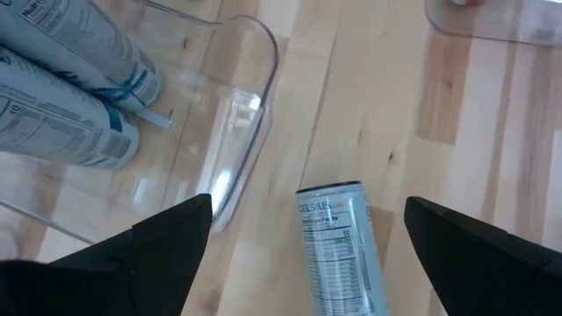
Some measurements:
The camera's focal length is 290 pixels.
### Is pixel column 356, row 126 out past 0.55 metres from the camera? Answer yes or no.
No

### Depth order question: does pixel column 77, row 74 come after pixel column 82, row 191 going away from the camera? Answer yes or no.
No

### Determine the distance from pixel column 82, row 191 to pixel column 416, row 209. A rough figure will do.
0.30 metres

### I want to know how far pixel column 385, row 172 is from the camera. A rough figure will do.
0.26 metres

### Work out how much farther pixel column 548, row 170 lies from the camera than pixel column 416, row 209 does. A rough figure will do.
0.16 metres

### Measure pixel column 385, row 172 to pixel column 356, row 126, straight line. A rough figure will do.
0.05 metres

### Say the depth of pixel column 169, row 112. A rough figure will do.
0.28 metres

### How long would a straight line from pixel column 169, row 112 to pixel column 77, row 74 be? A rough figure will do.
0.09 metres

